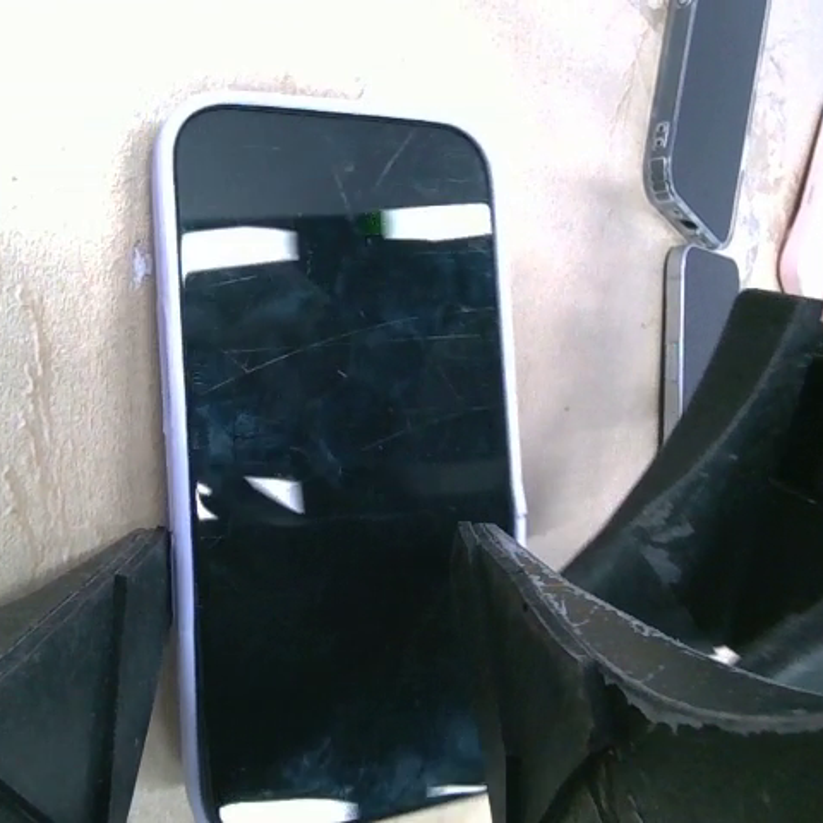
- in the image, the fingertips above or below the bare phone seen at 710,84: below
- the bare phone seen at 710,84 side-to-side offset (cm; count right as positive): +16
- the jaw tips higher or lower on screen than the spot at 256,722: higher
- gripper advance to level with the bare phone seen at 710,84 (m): 0.23
